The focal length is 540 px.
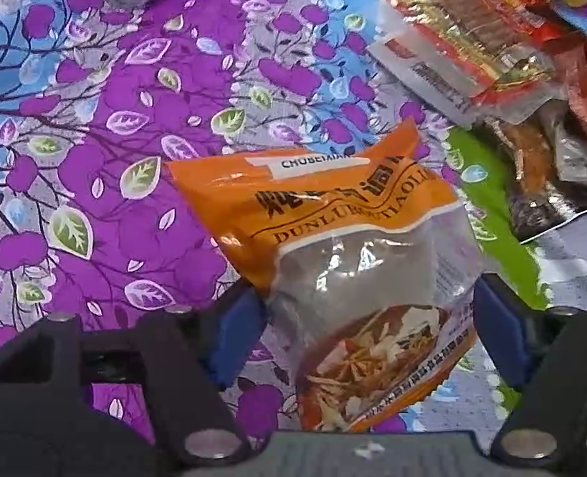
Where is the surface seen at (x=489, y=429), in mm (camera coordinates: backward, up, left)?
(-234, -94, -90)

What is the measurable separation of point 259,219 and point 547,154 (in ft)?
0.87

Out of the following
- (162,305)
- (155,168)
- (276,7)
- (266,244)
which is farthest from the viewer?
(276,7)

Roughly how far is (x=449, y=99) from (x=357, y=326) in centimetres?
24.5

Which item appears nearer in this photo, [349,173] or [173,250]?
[349,173]

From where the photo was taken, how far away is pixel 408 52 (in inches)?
14.00

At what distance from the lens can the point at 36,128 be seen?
0.878ft

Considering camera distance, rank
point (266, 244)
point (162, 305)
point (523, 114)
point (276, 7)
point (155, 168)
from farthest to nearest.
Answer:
point (276, 7) > point (523, 114) > point (155, 168) > point (162, 305) > point (266, 244)

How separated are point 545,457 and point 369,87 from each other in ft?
1.04

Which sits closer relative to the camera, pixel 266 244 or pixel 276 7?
pixel 266 244

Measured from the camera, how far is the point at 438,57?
320 mm

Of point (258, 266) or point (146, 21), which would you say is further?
point (146, 21)

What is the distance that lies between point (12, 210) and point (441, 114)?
0.27m

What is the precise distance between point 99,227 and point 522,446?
233 mm

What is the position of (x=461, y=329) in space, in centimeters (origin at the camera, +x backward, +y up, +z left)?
(-14.0, -2.6, -4.5)

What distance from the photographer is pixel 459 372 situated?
24.9 cm

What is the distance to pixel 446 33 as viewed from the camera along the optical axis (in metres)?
0.33

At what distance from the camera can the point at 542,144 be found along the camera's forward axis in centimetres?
32.6

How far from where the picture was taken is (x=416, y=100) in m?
0.35

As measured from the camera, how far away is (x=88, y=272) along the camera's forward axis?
0.799 ft

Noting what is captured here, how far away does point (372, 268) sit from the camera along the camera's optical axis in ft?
0.42

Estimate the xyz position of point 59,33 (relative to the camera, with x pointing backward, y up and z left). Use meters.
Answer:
(-0.307, 0.125, 0.156)

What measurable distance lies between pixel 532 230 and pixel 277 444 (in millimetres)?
273
